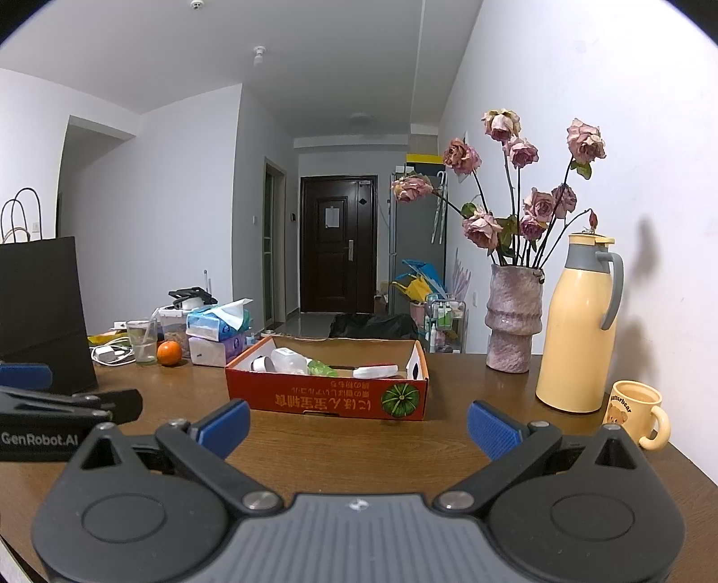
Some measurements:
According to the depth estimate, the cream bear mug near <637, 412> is thirty-five centimetres from the camera.
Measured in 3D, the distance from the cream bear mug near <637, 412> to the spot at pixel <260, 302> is three hundred seventy-two centimetres.
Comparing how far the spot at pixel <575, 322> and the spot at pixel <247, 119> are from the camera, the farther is the spot at pixel <247, 119>.
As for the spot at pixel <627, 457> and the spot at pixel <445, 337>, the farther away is the spot at pixel <445, 337>.
